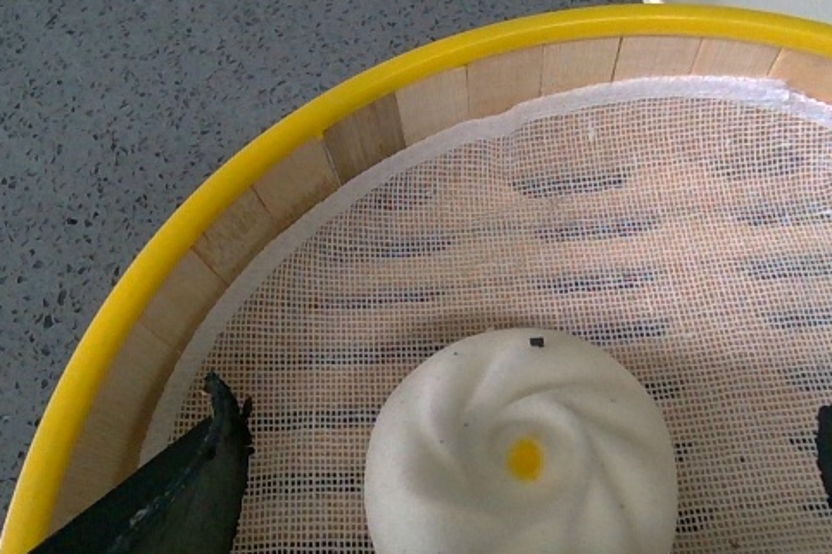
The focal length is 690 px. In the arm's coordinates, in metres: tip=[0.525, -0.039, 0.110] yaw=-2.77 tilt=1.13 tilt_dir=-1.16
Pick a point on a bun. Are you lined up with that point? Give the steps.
Bun: at (520, 491)
Where the gripper would land if lowered straight down: (522, 449)
Offset right in the image ≈ 0.000 m
Offset up in the image ≈ -0.006 m
Image right, in the arm's axes = (cos(yaw), sin(yaw)) = (cos(-2.77), sin(-2.77)) = (-0.932, -0.363)
Image up, in the arm's axes = (-sin(yaw), cos(yaw)) = (0.363, -0.932)
Move = offset right × image right + offset up × image up = 0.000 × (-0.932, -0.363) + (-0.006) × (0.363, -0.932) = (-0.002, 0.006) m
Goal = tip + move = (0.525, -0.039) + (-0.002, 0.006) = (0.523, -0.033) m
Length of the move = √((-0.002)² + 0.006²) = 0.006 m
Lined up (within 0.02 m)? 0.006 < 0.02, so yes
